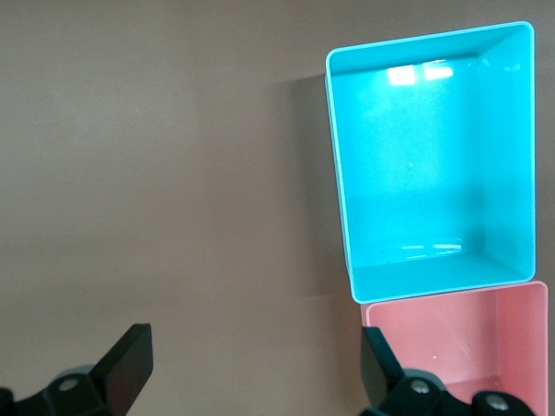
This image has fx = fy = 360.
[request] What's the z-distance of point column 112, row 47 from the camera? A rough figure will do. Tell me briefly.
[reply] Around 20in.
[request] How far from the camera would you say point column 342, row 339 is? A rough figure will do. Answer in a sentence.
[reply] It's 23in away.
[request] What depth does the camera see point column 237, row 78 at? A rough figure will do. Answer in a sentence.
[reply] The camera is 20in from point column 237, row 78.
